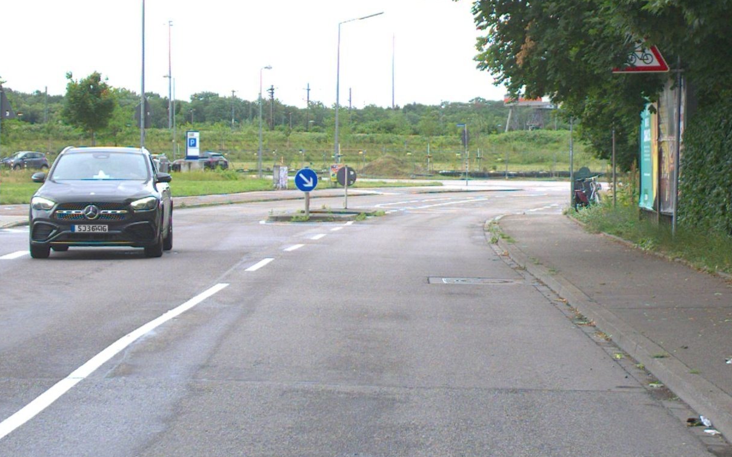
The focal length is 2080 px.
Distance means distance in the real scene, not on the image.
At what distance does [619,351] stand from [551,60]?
626 inches

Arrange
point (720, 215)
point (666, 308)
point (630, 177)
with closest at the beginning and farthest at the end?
1. point (666, 308)
2. point (720, 215)
3. point (630, 177)

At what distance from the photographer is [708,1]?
16.9 metres

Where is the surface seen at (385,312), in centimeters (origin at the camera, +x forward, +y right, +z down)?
(1934, 18, 78)

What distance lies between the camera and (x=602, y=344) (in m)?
16.8

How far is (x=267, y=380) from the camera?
13445 millimetres

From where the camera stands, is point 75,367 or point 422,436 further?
point 75,367

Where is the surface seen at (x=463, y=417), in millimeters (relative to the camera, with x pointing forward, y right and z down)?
(11891, 555, 1074)

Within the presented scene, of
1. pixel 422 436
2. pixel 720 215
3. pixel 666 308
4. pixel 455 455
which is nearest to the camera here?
pixel 455 455

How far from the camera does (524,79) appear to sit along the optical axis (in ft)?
103

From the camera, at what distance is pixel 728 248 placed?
85.7ft

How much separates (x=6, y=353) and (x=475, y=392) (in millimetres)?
3613

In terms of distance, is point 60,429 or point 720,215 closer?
point 60,429

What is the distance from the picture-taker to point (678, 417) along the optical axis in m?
12.1

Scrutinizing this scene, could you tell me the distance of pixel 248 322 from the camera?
17.4 metres

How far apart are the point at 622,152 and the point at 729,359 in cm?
3918

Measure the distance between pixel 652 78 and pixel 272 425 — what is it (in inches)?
824

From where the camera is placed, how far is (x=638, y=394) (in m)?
13.3

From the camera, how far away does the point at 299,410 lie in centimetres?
1206

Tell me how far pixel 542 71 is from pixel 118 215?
22.2ft

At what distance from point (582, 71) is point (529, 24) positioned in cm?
124

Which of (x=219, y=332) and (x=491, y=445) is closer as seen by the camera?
(x=491, y=445)

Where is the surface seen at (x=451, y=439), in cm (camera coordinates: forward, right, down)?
(1104, 45, 111)
